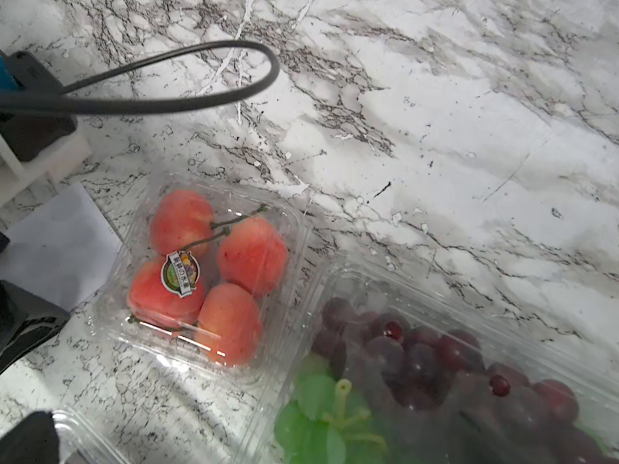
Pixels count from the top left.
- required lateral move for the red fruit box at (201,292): left
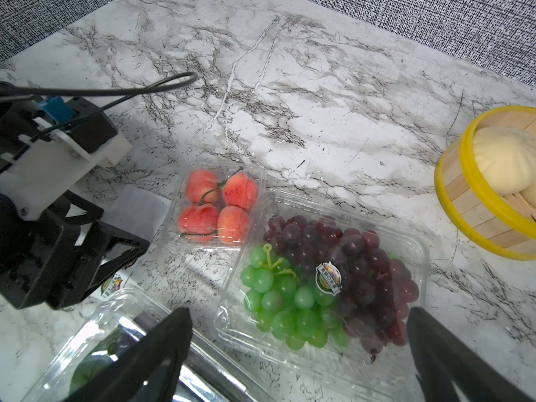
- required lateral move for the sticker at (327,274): right
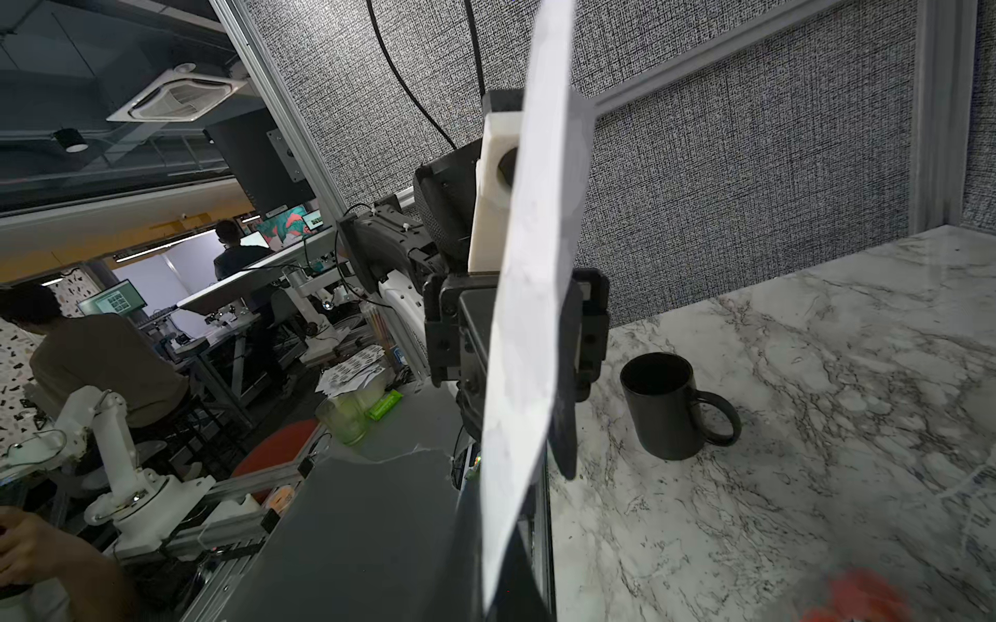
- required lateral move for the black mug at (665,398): right
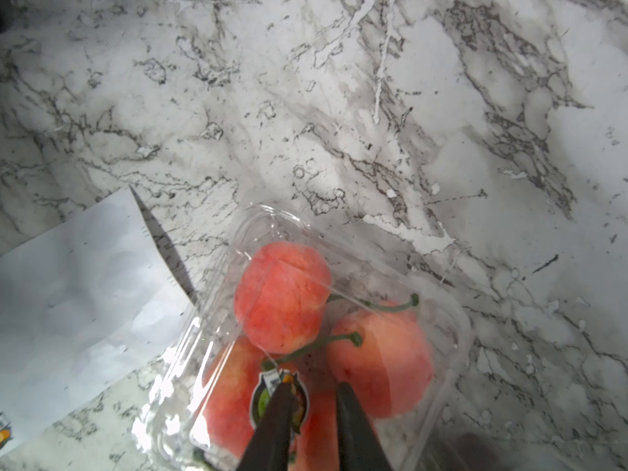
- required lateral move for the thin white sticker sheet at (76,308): left
